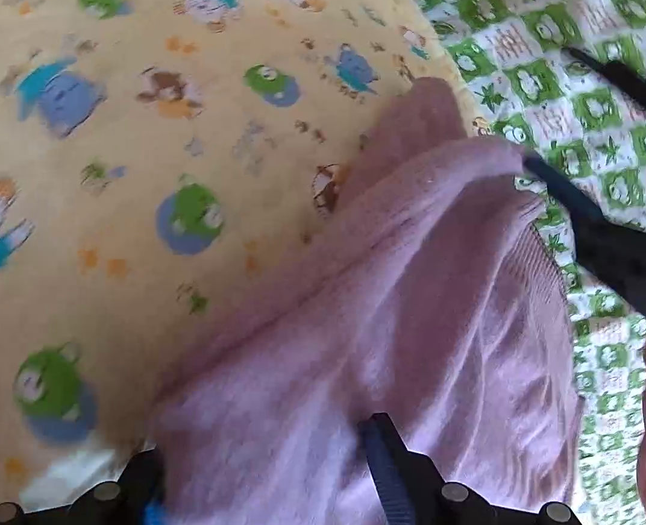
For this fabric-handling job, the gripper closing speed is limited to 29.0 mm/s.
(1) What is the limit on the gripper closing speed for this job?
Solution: 29.0 mm/s
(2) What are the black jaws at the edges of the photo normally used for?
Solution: They are normally used for grasping and holding objects.
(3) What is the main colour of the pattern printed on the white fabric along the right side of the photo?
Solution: The pattern is mainly green.
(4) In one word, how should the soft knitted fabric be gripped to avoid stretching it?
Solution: Gently
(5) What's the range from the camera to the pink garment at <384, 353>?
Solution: About 138 mm
